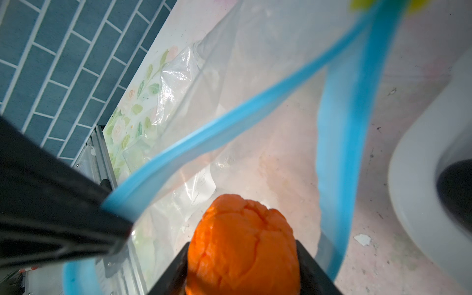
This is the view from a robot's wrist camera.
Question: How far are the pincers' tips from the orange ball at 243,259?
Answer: Around 30 millimeters, I'd say.

